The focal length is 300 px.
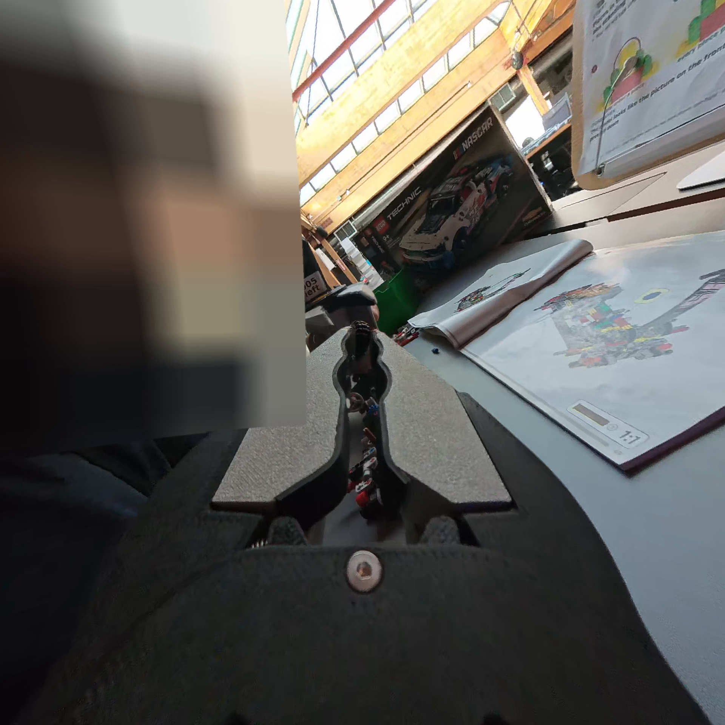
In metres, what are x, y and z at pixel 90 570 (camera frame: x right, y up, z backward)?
(-0.199, -0.152, -0.222)

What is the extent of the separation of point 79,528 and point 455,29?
6.63m

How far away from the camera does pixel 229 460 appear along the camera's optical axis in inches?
2.87

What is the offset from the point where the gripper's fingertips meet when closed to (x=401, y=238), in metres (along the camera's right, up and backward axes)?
(0.112, 0.340, -0.718)

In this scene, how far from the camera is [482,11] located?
4.26 metres

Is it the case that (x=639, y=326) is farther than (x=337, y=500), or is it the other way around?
(x=639, y=326)

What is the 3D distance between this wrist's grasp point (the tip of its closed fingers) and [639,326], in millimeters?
195

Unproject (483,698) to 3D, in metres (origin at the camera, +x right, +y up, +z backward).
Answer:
(0.015, -0.042, -0.038)

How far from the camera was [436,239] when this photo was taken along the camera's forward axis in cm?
83.0

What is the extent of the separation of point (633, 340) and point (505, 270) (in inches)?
13.53

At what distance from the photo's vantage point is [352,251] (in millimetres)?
4785

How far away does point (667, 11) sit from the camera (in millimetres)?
260

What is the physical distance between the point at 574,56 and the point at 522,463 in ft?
1.72

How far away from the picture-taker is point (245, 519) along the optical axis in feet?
0.20

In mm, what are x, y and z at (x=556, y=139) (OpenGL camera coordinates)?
(1785, 2052, -2795)

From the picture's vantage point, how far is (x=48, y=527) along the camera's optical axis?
220 mm

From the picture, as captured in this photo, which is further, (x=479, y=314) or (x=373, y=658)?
(x=479, y=314)

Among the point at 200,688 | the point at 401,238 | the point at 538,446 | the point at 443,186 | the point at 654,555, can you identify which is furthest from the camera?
the point at 401,238

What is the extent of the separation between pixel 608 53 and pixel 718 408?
403 millimetres

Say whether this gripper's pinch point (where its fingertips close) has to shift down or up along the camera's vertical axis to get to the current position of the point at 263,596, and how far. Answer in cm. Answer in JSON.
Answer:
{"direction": "down", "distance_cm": 5.0}

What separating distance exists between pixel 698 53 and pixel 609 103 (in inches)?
3.52

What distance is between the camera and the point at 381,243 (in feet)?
2.97

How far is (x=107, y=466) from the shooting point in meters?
0.29

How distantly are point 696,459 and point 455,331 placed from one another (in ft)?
0.86

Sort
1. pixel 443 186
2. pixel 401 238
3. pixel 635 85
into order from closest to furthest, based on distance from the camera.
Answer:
pixel 635 85 < pixel 443 186 < pixel 401 238

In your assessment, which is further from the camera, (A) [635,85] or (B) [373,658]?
(A) [635,85]

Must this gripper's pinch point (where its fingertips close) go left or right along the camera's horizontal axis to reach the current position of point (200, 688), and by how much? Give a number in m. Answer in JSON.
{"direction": "left", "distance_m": 0.020}
